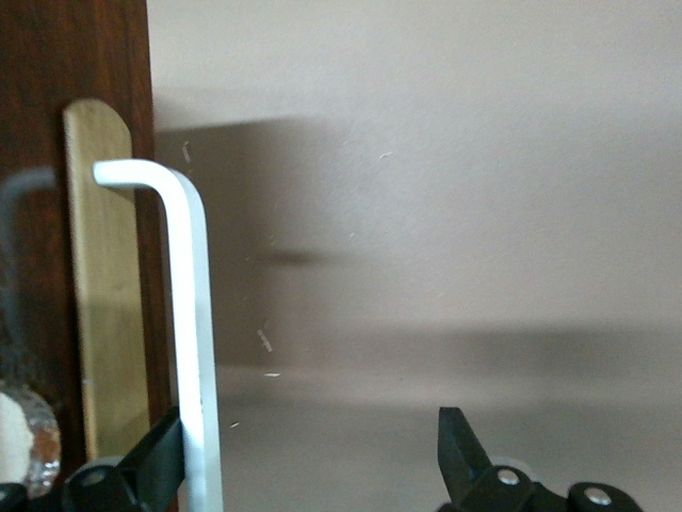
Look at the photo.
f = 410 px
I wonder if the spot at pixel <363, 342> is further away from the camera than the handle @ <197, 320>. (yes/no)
yes
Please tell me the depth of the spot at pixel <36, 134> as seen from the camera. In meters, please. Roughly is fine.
0.12m
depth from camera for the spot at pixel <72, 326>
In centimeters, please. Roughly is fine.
13cm
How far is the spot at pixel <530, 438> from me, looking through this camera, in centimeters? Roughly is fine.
26cm
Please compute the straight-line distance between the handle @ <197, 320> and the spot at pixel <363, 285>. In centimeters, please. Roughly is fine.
15cm
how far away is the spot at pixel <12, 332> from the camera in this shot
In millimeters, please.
117mm
